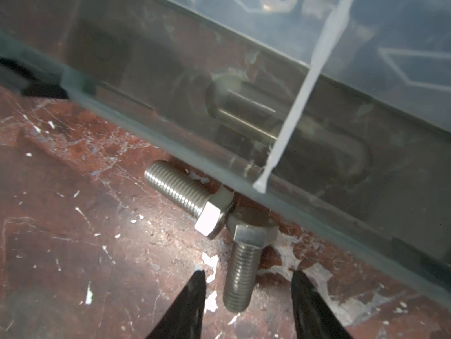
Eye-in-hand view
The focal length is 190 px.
- tool tip to the side bolt: 49 millimetres
- finger alignment to the case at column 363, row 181: 65 millimetres right, 36 millimetres up
- the case forward distance from tips along the gripper's axis: 27 millimetres
